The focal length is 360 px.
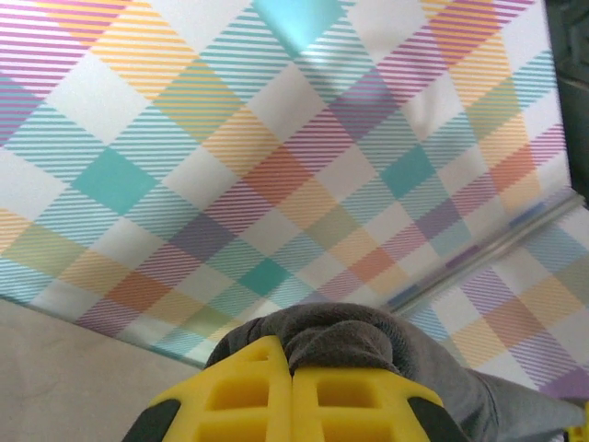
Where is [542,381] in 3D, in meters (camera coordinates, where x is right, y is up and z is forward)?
(0.547, -0.344, 0.772)

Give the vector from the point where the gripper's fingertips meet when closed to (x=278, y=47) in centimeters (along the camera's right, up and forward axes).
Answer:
(-1.5, 26.1, 37.2)

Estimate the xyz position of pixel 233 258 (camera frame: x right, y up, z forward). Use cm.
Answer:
(-10.7, -6.9, 69.2)

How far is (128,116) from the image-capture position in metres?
0.47

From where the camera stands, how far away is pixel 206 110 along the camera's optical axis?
1.624ft

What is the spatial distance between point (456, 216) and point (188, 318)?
62.2 cm

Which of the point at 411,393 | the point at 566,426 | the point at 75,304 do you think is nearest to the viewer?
the point at 411,393

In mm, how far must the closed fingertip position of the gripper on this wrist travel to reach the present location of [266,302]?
732

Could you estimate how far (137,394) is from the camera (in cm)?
68.8

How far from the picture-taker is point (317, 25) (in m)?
0.46

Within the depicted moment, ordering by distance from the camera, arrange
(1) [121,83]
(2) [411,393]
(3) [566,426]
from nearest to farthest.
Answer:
(2) [411,393]
(3) [566,426]
(1) [121,83]

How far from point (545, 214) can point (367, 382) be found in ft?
3.22

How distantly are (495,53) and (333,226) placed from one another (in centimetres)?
38.6

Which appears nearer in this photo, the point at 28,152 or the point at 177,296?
the point at 28,152

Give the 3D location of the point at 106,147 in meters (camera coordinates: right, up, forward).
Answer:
(-0.250, 0.102, 0.491)

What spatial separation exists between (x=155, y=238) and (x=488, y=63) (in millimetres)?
609

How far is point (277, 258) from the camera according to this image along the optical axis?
28.54 inches

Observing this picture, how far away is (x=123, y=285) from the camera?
2.171 feet

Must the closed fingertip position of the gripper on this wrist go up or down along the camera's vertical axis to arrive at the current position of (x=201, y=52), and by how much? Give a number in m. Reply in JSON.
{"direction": "up", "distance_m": 0.245}

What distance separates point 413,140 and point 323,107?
18.7 cm

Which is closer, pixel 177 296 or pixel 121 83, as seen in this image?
pixel 121 83

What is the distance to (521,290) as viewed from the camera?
0.84 m

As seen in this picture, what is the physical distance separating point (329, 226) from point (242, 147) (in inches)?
9.70

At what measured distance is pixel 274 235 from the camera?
682 mm

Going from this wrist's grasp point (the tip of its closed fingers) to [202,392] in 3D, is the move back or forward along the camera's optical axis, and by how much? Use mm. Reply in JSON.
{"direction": "back", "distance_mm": 28}

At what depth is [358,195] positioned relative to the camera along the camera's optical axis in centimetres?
67.0
